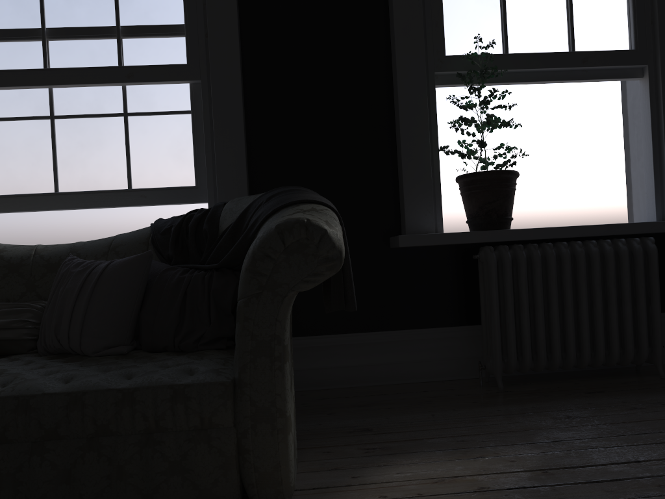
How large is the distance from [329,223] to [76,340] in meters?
1.20

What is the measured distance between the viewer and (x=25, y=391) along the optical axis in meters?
1.88

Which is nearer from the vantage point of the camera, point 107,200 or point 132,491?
point 132,491

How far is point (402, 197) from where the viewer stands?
3500 millimetres

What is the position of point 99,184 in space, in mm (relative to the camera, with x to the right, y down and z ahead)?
(-1399, -460, 3451)

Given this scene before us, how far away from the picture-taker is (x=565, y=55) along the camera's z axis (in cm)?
358

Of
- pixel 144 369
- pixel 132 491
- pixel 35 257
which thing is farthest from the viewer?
pixel 35 257

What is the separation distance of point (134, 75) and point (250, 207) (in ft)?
4.73

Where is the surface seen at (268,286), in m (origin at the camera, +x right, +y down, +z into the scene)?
(-0.21, 0.08, 1.88)

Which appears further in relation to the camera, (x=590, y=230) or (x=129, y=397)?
(x=590, y=230)

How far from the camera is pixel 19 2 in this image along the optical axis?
11.0ft

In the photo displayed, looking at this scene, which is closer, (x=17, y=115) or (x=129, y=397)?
(x=129, y=397)

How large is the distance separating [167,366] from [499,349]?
1.93 metres

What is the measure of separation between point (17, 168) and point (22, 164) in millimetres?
38

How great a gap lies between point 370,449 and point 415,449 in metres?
0.19

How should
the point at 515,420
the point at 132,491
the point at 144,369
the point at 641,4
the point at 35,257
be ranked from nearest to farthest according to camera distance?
1. the point at 132,491
2. the point at 144,369
3. the point at 515,420
4. the point at 35,257
5. the point at 641,4

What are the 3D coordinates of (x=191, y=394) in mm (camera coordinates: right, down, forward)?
(-461, 434, 1877)

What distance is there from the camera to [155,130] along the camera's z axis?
3.47 m

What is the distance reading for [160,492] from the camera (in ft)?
6.00

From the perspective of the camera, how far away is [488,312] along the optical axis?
11.1 feet

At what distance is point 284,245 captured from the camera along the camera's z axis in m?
1.89

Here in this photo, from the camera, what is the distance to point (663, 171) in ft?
11.9

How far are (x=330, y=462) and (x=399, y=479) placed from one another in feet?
1.08
